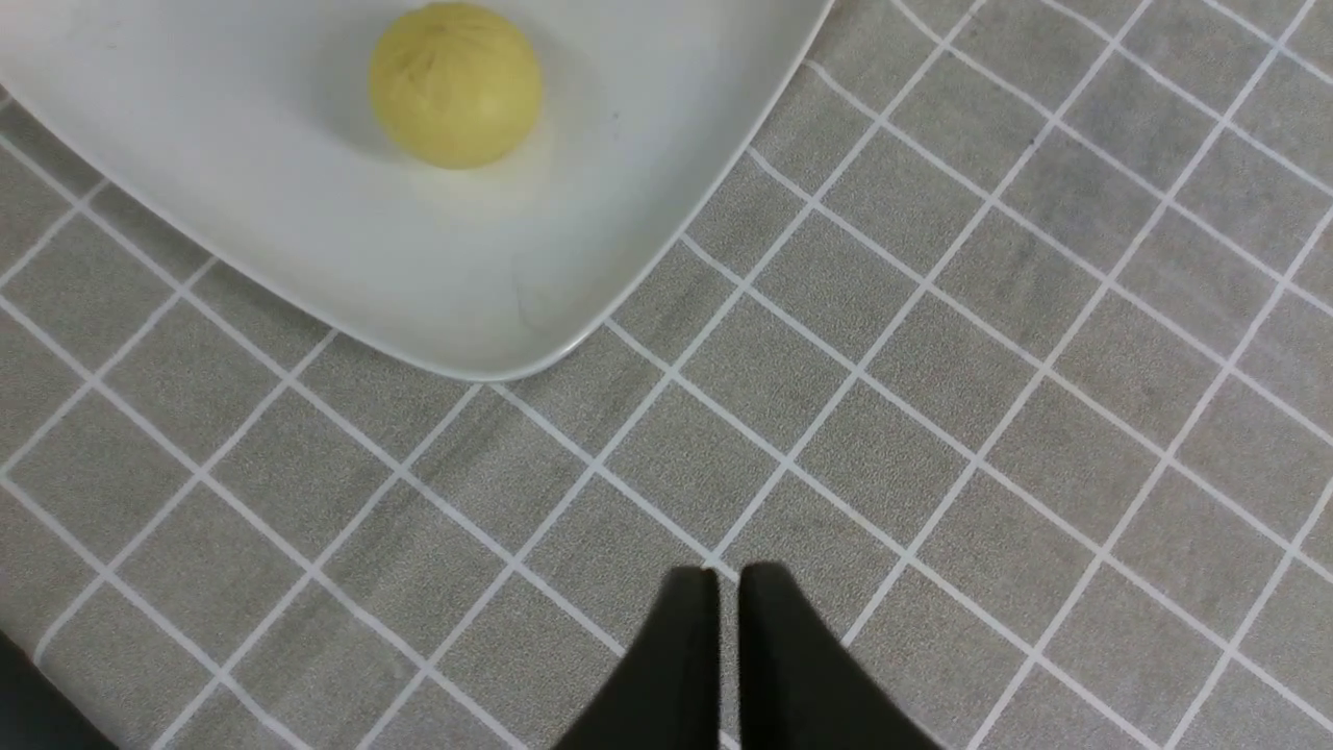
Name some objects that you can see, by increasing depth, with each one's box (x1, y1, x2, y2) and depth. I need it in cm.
- yellow potato: [369, 2, 543, 169], 29.4 cm
- white plate: [0, 0, 832, 380], 32.9 cm

